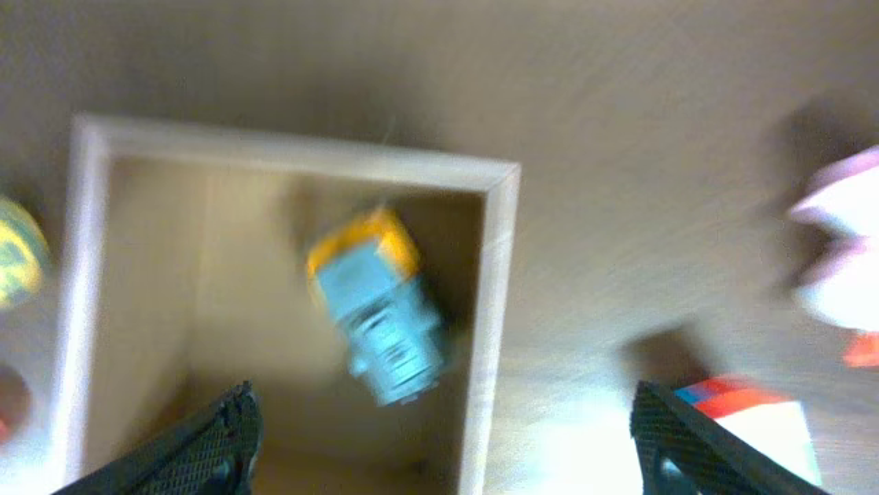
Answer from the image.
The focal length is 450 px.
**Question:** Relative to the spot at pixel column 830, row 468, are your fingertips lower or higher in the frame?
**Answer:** Higher.

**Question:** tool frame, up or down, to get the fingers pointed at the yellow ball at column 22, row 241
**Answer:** Down.

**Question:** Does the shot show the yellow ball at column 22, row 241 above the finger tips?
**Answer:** Yes.

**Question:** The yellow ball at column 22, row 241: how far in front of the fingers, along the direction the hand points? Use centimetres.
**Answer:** 16.6 centimetres.

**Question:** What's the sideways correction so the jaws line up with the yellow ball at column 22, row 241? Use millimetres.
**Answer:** Left 246 millimetres.

